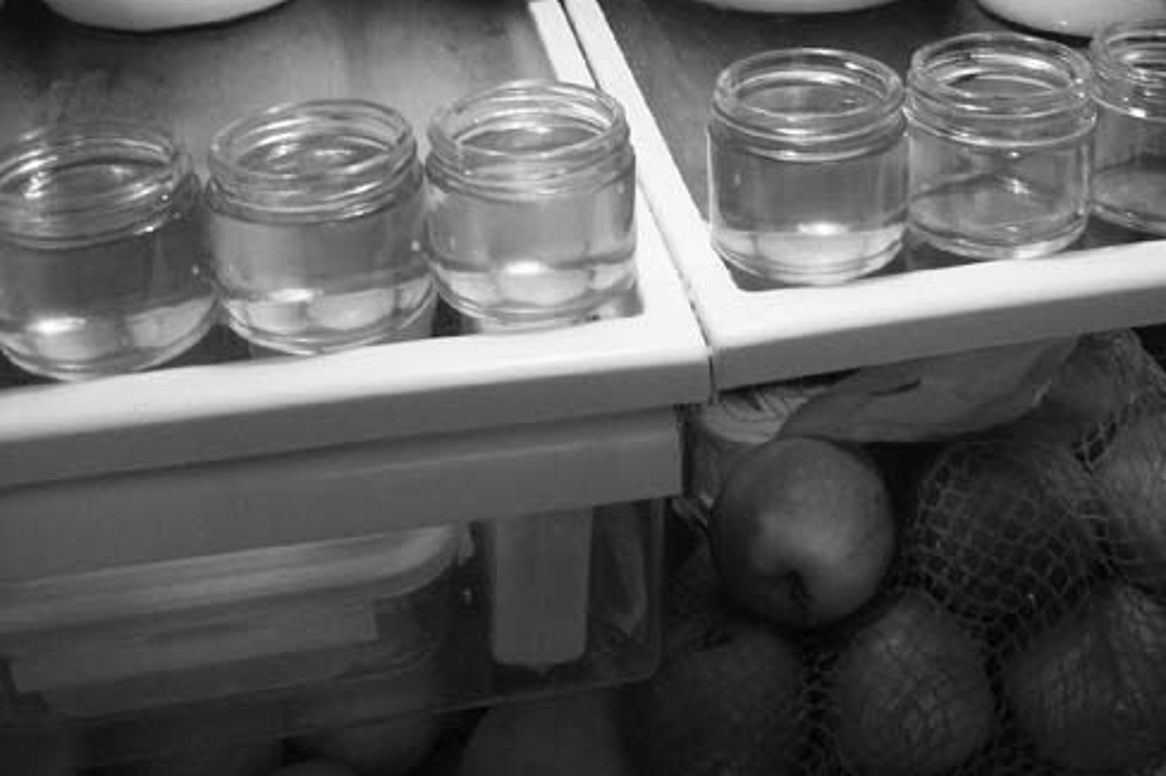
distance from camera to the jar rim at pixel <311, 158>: 26.0 inches
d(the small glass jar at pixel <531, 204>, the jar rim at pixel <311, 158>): 2.7 inches
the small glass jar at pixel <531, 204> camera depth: 25.1 inches
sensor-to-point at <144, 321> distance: 24.7 inches
